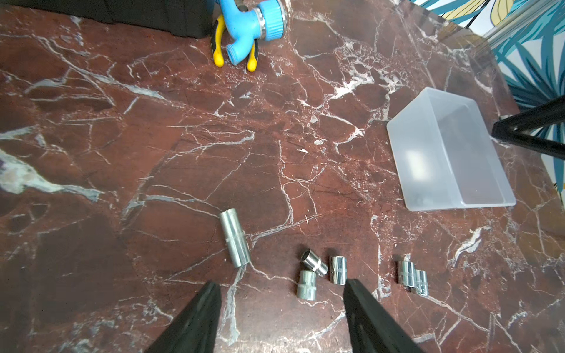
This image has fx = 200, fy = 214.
| the long socket distance (gripper tips) | 9cm |
| the blue hose nozzle in-plane gripper correction | Left: 4cm, up: 13cm |
| TCP to the blue hose nozzle along tool axis | 21cm |
